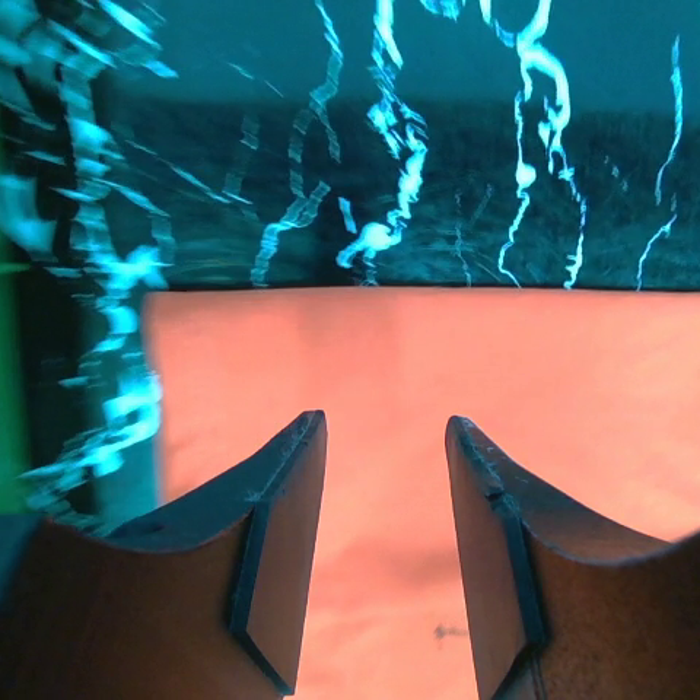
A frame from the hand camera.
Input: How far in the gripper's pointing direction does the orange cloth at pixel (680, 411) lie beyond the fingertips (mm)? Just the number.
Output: 49
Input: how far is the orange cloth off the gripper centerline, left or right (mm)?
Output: 118 to the right
